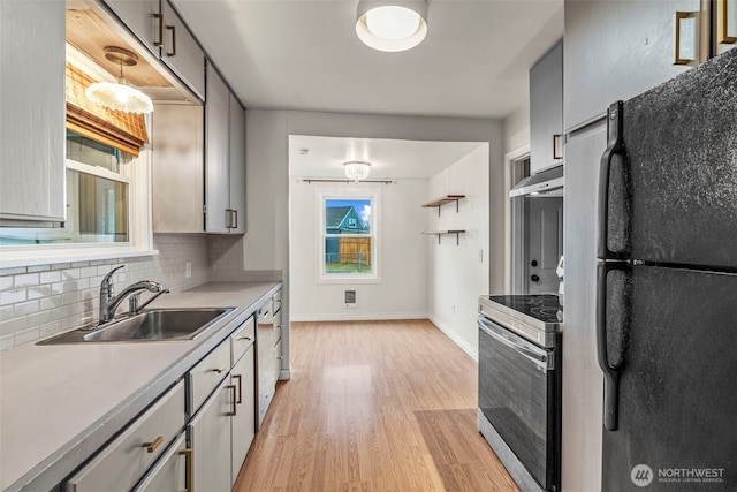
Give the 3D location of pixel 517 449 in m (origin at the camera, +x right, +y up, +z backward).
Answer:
(0.75, -1.02, -1.82)

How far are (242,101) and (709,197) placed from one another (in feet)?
10.1

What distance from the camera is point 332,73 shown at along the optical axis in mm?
2477

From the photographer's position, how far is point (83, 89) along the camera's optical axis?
1626mm

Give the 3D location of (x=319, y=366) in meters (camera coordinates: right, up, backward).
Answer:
(-0.49, -1.20, -3.61)

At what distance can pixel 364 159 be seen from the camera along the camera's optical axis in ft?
14.8

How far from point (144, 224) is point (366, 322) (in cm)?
391

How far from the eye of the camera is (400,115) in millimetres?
3311

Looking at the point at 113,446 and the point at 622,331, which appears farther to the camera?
the point at 622,331

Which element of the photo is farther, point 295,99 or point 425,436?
point 295,99

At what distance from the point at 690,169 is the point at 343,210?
16.8ft

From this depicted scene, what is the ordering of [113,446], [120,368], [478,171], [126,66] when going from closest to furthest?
1. [113,446]
2. [120,368]
3. [126,66]
4. [478,171]

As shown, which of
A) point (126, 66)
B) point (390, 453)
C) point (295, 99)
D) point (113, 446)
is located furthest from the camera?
point (295, 99)

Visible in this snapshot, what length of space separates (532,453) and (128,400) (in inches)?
65.8

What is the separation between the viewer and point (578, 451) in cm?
145

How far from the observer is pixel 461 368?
11.8ft

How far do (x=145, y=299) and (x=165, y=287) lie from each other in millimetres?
341

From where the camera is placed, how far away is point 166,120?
2230 millimetres

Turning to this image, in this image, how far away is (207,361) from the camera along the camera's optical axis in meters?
1.37

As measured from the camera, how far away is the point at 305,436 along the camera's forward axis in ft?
7.63

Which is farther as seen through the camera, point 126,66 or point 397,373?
point 397,373

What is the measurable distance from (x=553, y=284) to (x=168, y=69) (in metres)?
3.15

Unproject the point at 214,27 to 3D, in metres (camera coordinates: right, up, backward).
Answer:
(-0.83, 1.18, -1.95)
